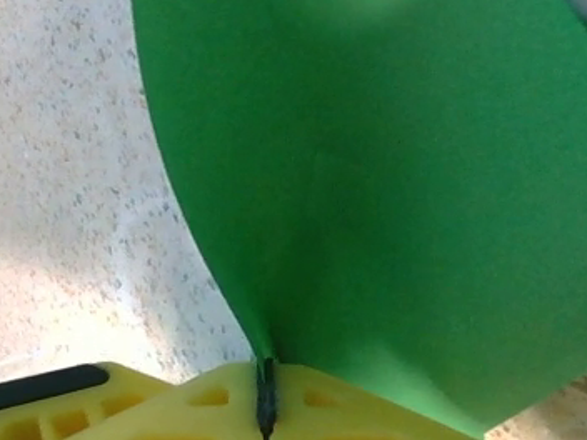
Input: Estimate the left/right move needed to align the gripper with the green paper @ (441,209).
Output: Something like 2 centimeters right.
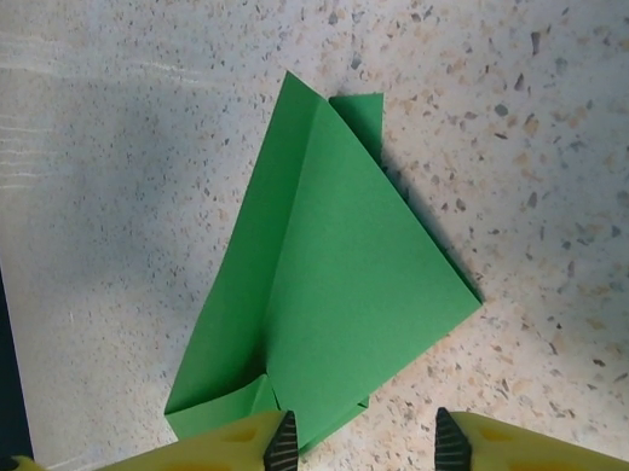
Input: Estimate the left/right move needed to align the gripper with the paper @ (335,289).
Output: Something like 1 centimeter left.
